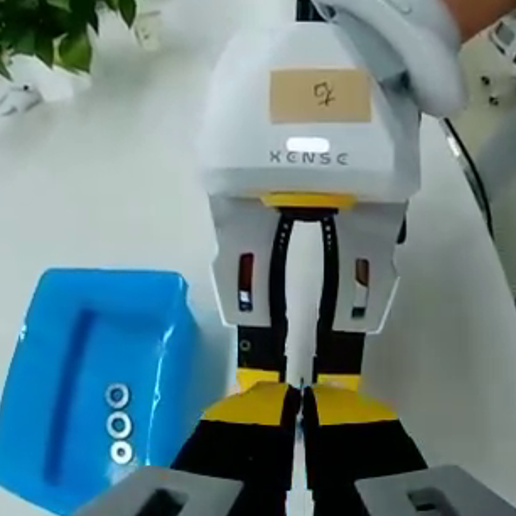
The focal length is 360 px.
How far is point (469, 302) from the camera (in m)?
0.252
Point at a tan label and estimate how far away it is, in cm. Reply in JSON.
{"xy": [307, 95], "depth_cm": 8.6}
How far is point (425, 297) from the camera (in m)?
0.259
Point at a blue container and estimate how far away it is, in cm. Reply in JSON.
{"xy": [100, 327], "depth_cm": 24.2}
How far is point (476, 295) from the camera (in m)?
0.256
